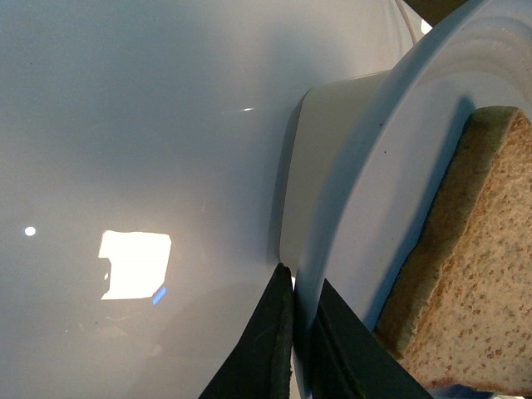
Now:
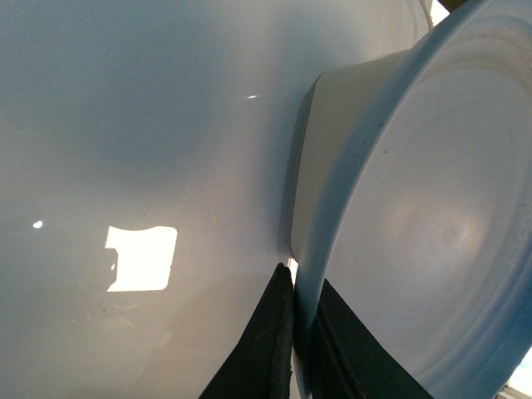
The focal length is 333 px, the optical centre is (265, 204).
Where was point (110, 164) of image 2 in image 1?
[104, 175]
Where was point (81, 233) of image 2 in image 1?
[75, 243]
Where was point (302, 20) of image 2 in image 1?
[292, 37]
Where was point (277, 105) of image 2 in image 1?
[267, 118]
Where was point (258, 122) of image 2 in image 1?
[249, 135]
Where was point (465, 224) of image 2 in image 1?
hidden
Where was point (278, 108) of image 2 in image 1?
[268, 121]
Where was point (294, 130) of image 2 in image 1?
[284, 143]
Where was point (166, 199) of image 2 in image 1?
[160, 210]
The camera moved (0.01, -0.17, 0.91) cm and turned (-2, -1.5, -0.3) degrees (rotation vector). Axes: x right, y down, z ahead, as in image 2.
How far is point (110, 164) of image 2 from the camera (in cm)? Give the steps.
In image 1: (104, 175)
Lens distortion: small
With the camera's turn undone = (104, 175) rotated by (2, 1.5, 0.3) degrees = (114, 163)
Parallax in x = 114 - 110 = 4 px, too small to triangulate
Estimated depth: about 28.9 cm
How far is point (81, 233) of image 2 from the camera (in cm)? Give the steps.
In image 1: (75, 243)
Lens distortion: small
With the camera's turn undone = (75, 243) rotated by (2, 1.5, 0.3) degrees = (87, 230)
Parallax in x = 87 - 81 = 6 px, too small to triangulate
Estimated depth: about 28.0 cm
